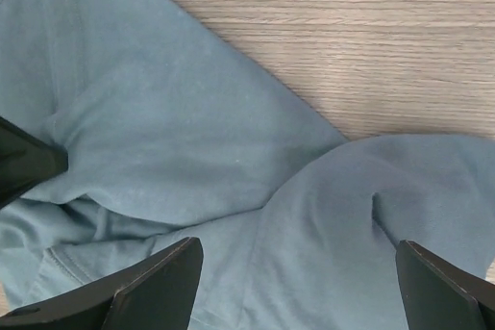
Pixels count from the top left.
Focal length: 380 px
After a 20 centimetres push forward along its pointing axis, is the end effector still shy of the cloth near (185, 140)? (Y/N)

N

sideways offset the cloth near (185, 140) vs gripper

Left by 0.079 metres

